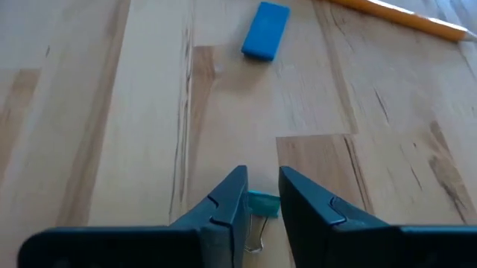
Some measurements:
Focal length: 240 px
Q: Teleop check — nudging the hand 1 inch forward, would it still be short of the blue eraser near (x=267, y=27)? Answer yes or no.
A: Yes.
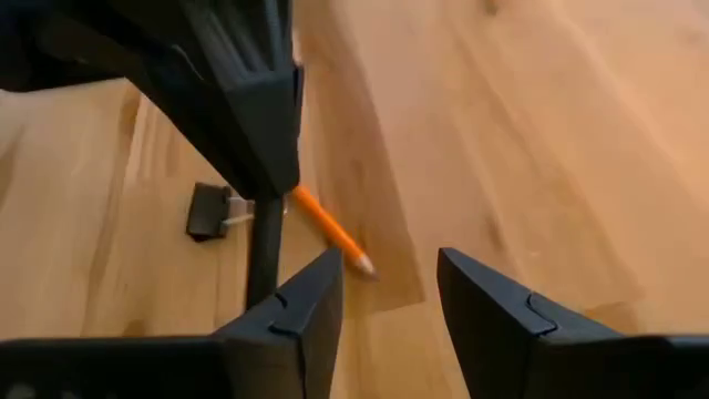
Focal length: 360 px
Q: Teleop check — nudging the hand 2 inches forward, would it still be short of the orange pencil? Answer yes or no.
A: Yes.
